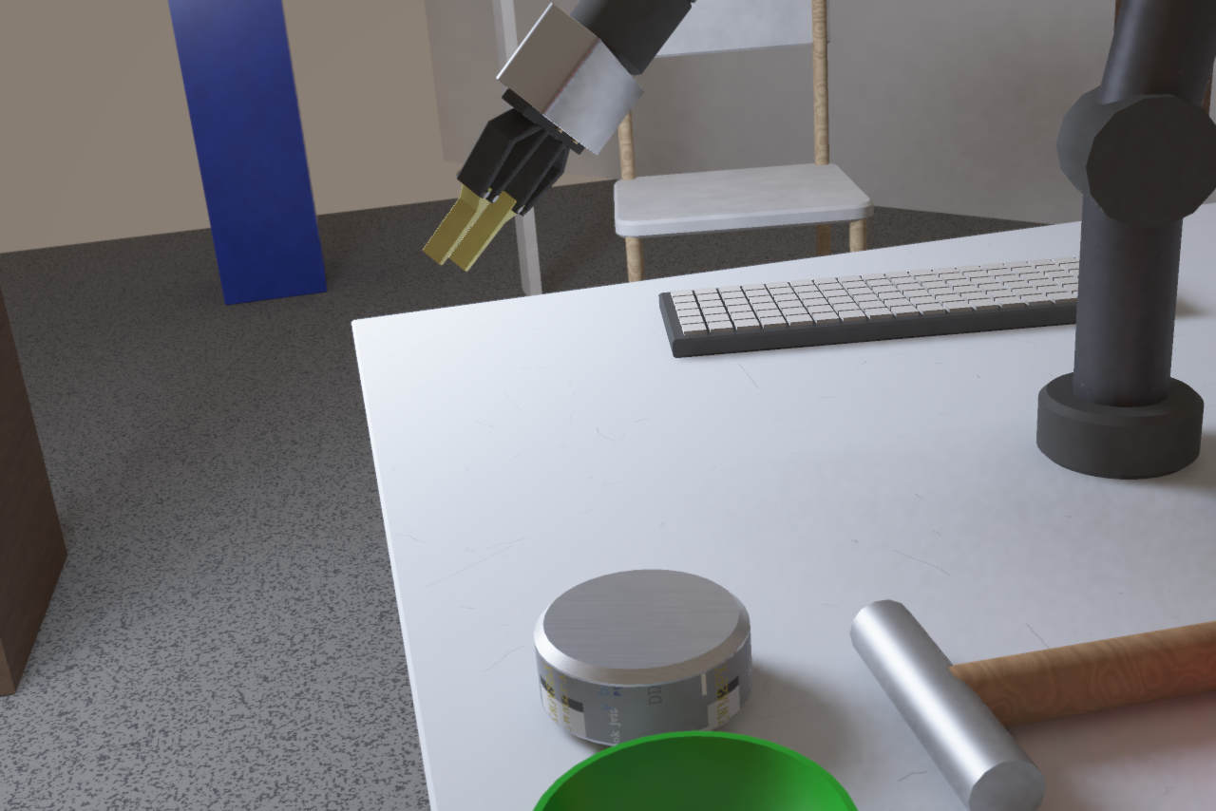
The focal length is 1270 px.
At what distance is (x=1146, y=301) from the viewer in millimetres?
641

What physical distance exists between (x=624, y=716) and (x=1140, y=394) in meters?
0.352

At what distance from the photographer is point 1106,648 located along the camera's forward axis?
46.9 cm

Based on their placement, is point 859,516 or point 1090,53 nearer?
point 859,516

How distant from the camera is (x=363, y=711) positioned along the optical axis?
1.644 metres

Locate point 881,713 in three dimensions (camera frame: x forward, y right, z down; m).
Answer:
(0.485, 0.104, 0.117)

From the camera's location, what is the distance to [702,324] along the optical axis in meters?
0.919

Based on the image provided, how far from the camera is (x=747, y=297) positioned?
986mm

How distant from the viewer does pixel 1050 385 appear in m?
0.700

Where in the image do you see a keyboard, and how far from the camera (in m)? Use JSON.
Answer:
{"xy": [871, 307], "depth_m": 0.926}

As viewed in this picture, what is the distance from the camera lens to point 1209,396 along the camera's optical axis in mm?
760

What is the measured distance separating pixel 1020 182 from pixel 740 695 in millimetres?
3643

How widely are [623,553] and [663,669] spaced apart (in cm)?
16.6

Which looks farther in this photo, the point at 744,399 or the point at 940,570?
the point at 744,399

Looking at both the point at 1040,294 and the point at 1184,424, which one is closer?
the point at 1184,424

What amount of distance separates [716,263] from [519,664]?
3.199 metres

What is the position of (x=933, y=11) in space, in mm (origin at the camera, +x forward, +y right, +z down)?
(3873, 989, -1197)

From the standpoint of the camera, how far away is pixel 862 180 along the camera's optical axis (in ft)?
13.905
